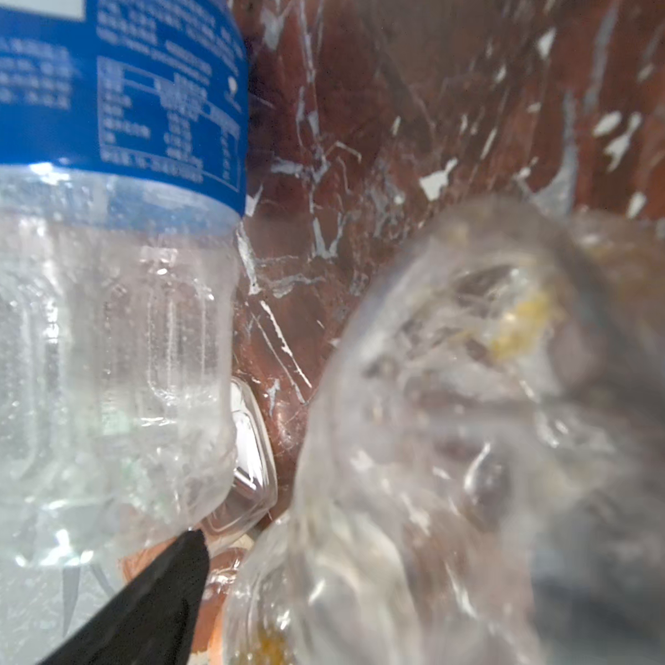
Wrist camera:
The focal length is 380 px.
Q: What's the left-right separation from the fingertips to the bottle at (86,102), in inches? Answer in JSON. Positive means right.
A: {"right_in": -1.8}
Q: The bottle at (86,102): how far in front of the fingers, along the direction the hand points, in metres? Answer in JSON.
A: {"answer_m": 0.013}
